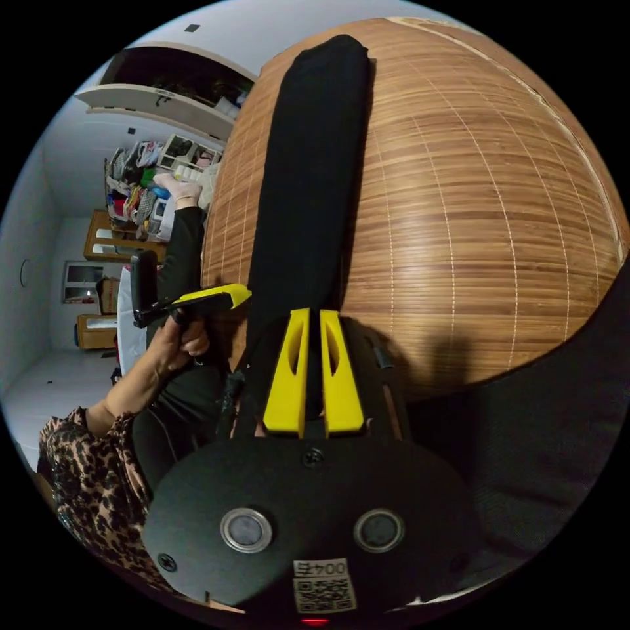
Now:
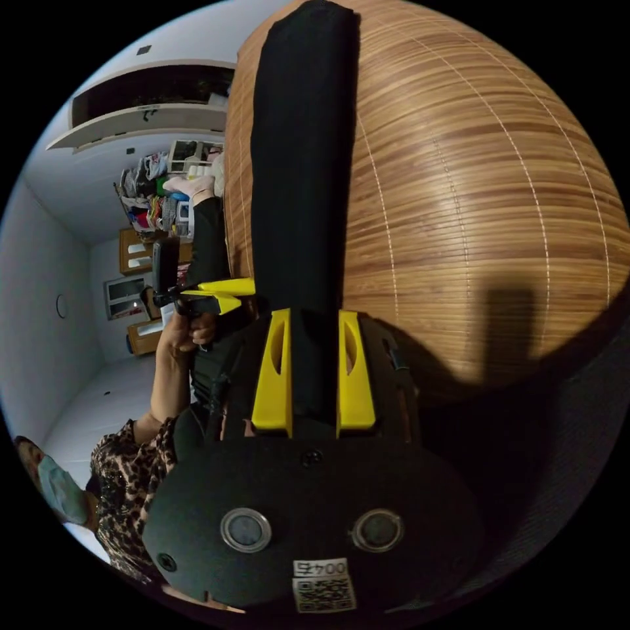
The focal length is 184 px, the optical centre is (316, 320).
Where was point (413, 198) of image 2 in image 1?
[364, 264]
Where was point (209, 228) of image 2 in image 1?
[188, 238]
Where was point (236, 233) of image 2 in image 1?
[214, 252]
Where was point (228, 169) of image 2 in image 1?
[219, 189]
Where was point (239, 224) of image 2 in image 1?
[217, 245]
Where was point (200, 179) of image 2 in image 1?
[188, 184]
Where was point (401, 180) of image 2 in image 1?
[359, 249]
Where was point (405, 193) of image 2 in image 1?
[359, 259]
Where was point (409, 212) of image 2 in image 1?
[359, 273]
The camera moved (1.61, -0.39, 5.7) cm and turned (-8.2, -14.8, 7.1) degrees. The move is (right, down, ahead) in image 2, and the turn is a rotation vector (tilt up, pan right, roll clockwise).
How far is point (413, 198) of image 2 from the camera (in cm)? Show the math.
Match in image 1: (364, 264)
Lens distortion: too large to triangulate
Estimated depth ≈ 11.9 cm
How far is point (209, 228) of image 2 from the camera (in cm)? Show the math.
Match in image 1: (188, 238)
Lens distortion: too large to triangulate
Estimated depth ≈ 51.4 cm
